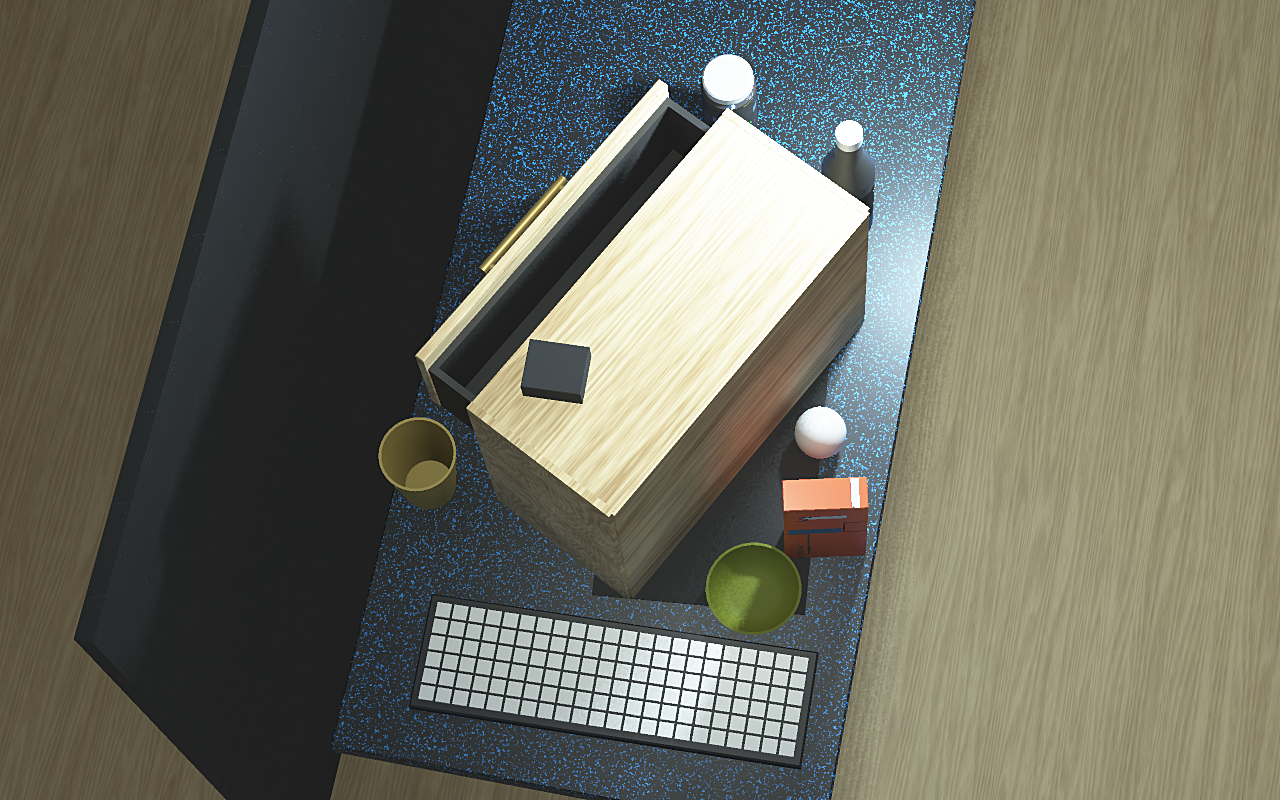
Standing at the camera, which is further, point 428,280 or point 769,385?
point 428,280

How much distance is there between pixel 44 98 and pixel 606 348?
182.1cm

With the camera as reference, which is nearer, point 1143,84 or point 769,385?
point 769,385

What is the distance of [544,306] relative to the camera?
3.045 meters

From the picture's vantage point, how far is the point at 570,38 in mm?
3335

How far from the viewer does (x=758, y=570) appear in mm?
3088

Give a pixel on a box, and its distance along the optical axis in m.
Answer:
[825,517], 2.957 m

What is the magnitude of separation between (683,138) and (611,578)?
0.489 meters

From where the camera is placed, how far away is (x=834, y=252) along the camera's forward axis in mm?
2890

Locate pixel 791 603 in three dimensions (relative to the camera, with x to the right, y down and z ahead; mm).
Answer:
(167, 224, 3059)

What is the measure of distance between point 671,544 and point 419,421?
1.017 feet

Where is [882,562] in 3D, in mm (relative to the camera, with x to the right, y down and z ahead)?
(353, 236, 4050)

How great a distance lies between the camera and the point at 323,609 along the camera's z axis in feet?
12.232

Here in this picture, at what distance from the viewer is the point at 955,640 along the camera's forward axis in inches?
157.64

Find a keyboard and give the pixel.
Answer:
[615, 681]

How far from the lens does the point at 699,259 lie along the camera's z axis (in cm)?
289.6

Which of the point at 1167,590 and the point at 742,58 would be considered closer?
the point at 742,58

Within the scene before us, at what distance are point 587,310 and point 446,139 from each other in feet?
3.851

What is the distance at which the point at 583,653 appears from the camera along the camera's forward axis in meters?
3.058
